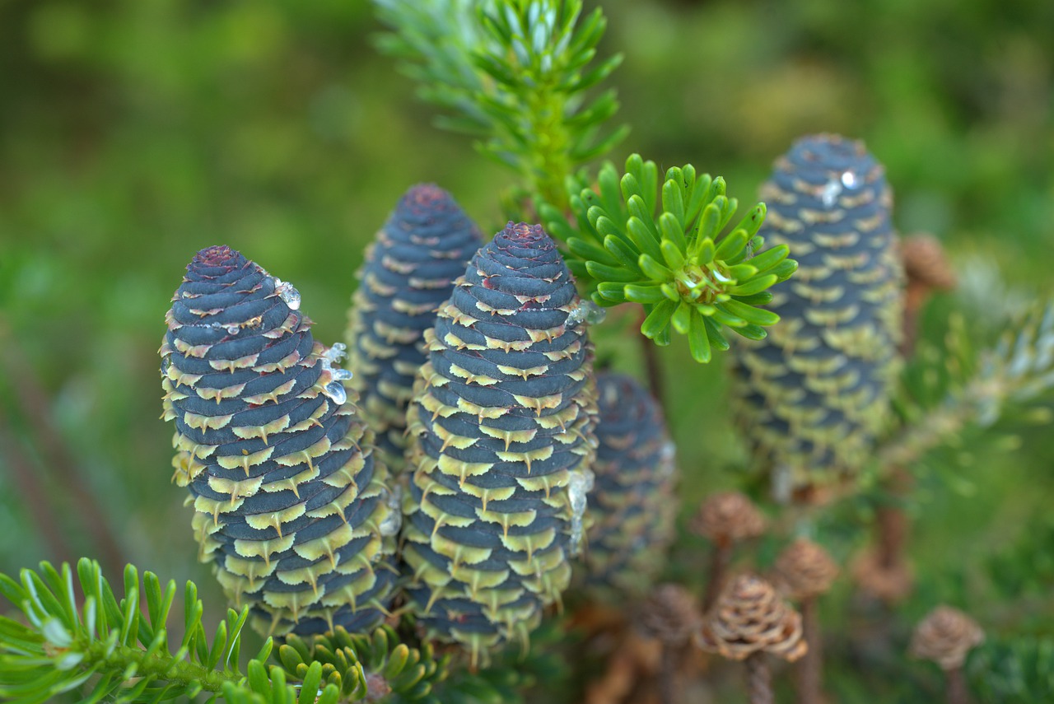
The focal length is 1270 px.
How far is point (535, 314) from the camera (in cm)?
15.8
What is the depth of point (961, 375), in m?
0.230
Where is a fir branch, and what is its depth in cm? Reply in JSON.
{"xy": [672, 253], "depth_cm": 15.3}
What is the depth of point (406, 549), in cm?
17.4
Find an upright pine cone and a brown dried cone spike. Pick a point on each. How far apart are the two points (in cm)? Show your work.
Upright pine cone: at (501, 447), depth ≈ 16.3 cm
Brown dried cone spike: at (725, 533), depth ≈ 20.1 cm
Offset across the image ≈ 3.8 cm
Depth offset = 20.1 − 16.3 = 3.8 cm
Straight-line distance = √(offset across the image² + depth offset²) = √(3.8² + 3.8²) = 5.4 cm
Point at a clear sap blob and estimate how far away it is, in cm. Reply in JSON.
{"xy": [579, 505], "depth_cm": 16.9}
